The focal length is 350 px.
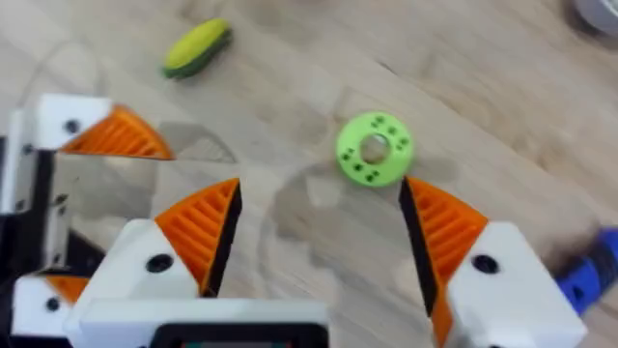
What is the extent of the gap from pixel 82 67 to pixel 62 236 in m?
0.238

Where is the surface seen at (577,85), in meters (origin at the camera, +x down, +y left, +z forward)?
(-0.100, -0.318, 0.424)

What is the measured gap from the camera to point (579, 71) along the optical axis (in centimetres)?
42.4

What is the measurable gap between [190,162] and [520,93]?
16.19 inches

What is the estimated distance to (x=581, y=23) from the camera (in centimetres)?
42.3

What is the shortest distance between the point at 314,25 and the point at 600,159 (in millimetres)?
381

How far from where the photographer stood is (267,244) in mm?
436

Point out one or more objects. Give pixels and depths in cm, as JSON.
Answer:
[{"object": "green disc", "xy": [375, 148], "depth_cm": 42.7}, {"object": "vegetable", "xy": [196, 48], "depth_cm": 40.3}]

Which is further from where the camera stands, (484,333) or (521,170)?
(521,170)

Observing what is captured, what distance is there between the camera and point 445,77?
428mm

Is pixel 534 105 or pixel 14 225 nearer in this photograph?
pixel 14 225

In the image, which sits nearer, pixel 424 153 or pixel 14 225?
pixel 14 225

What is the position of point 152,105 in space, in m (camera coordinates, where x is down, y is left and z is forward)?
(-0.078, 0.199, 0.436)

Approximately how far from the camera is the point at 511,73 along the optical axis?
1.397ft

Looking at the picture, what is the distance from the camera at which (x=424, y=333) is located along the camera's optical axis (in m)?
0.432

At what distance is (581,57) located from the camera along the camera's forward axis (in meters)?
0.424

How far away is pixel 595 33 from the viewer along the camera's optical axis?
423 mm

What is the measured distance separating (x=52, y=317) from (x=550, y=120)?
53.1cm
